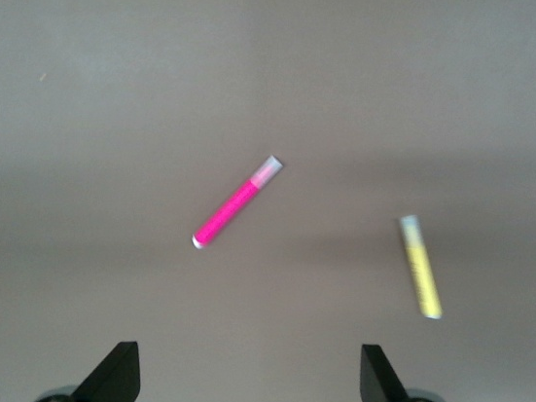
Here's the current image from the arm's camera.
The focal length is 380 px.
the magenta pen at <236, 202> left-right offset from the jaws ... 3.3 cm to the left
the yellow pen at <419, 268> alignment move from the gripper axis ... 17.8 cm to the right / 3.3 cm down
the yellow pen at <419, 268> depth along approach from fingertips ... 27.1 cm
